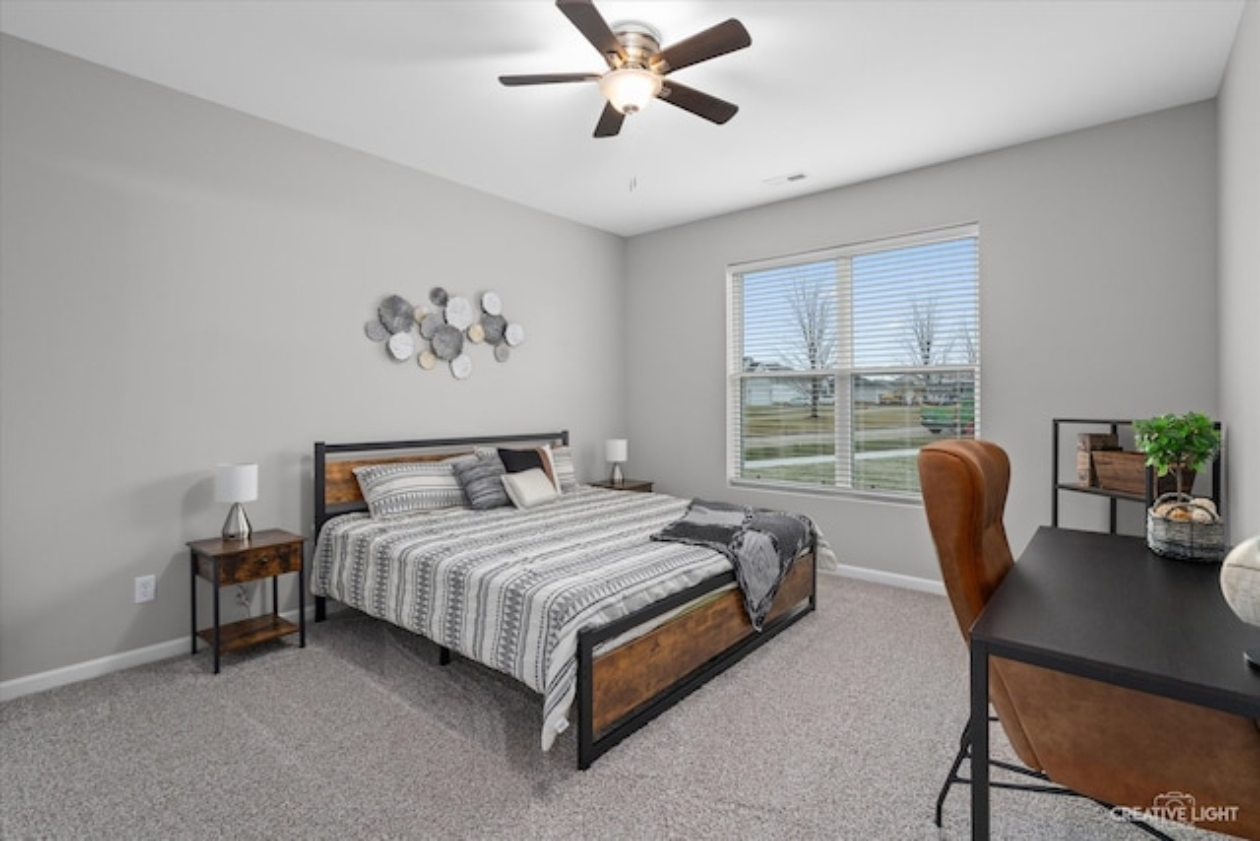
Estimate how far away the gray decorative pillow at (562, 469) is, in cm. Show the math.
Endpoints: (560, 445), (569, 492)
Actual size ≈ 35.6 cm
Size in the image = √((569 − 560)² + (492 − 445)²) = 48 px
Focal length ≈ 600 px
Depth = focal length × actual size ÷ size in the image = 600 × 35.6 ÷ 48 = 445.0 cm
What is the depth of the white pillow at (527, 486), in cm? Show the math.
Endpoints: (507, 494), (552, 481)
Actual size ≈ 30.2 cm
Size in the image = √((552 − 507)² + (494 − 481)²) = 47 px
Depth = focal length × actual size ÷ size in the image = 600 × 30.2 ÷ 47 = 385.5 cm
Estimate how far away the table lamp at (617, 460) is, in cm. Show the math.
Endpoints: (616, 438), (616, 487)
Actual size ≈ 41.1 cm
Size in the image = 487 − 438 = 49 px
Depth = focal length × actual size ÷ size in the image = 600 × 41.1 ÷ 49 = 503.3 cm
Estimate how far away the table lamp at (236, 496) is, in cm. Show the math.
Endpoints: (236, 464), (236, 540)
Actual size ≈ 36.8 cm
Size in the image = 540 − 464 = 76 px
Depth = focal length × actual size ÷ size in the image = 600 × 36.8 ÷ 76 = 290.5 cm
